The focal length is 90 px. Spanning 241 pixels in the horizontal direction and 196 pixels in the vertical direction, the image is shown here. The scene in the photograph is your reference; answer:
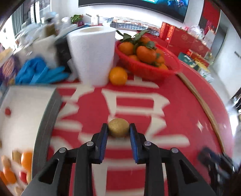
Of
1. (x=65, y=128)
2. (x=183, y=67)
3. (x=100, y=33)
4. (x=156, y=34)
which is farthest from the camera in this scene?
(x=156, y=34)

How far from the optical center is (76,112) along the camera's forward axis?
139 mm

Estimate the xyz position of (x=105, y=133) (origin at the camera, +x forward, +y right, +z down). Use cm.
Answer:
(9.7, -1.4, 3.3)

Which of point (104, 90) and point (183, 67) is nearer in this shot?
point (104, 90)

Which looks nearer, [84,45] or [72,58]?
[84,45]

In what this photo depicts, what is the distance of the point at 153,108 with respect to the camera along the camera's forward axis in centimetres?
15.6

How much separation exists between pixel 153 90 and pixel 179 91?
3.12 inches

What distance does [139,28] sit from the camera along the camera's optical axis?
99.8 cm

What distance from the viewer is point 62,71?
0.542ft

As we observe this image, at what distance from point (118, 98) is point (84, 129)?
76mm

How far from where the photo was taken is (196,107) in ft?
0.559

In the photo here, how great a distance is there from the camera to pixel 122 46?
17.1cm

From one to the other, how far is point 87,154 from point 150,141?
0.319ft

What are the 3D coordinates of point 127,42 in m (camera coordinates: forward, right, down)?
(0.170, 0.021, -0.131)

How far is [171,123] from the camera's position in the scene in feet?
0.465

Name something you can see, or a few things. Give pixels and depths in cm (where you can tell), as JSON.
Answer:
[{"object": "snack tub", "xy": [8, 67]}, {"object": "loose orange", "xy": [118, 75], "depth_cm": 15.8}, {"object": "white tray", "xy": [22, 120]}, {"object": "paper towel roll", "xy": [91, 54], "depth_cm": 12.1}, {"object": "brown-green kiwi", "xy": [119, 128], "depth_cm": 10.5}]

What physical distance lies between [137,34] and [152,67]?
0.101m

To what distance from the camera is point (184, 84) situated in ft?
0.690
